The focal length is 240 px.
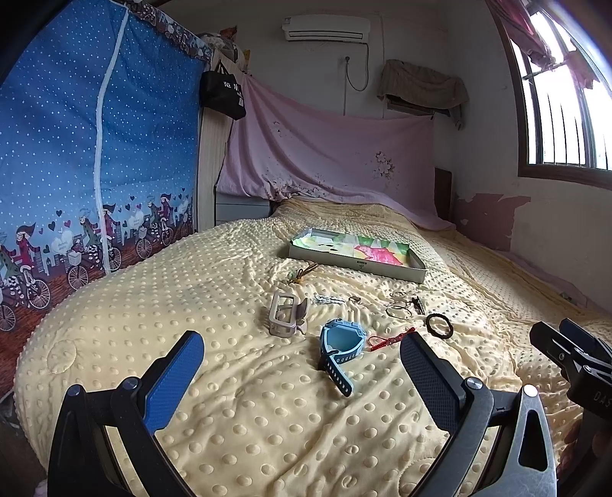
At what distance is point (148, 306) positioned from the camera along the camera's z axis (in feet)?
0.907

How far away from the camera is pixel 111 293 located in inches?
10.91

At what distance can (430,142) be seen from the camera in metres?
1.618

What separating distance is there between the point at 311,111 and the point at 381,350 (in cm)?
201.0

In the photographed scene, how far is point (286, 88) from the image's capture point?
1664mm

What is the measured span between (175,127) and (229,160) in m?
0.675

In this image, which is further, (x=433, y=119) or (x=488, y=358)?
(x=433, y=119)

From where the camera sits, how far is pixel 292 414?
18.4 cm

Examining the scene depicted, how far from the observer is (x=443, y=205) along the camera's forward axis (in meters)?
1.722

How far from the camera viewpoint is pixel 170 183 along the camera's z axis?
1003 mm

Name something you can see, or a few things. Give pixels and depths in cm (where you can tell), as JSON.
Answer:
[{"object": "blue watch", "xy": [340, 348]}, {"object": "black hair tie", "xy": [440, 325]}, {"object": "pink sheet", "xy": [329, 161], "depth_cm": 174.8}, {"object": "blue wardrobe cover", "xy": [95, 153]}, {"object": "window", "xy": [566, 96]}, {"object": "brown cord", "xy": [304, 273]}]

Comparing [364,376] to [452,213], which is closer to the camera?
[364,376]

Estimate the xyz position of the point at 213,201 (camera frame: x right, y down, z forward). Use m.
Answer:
(-0.648, -0.477, 1.599)

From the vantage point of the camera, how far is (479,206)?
1322mm

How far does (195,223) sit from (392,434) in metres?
1.591

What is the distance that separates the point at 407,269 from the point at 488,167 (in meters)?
1.437

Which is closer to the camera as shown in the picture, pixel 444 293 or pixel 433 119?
pixel 444 293

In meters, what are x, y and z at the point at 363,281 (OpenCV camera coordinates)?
(0.131, 0.032, 0.494)
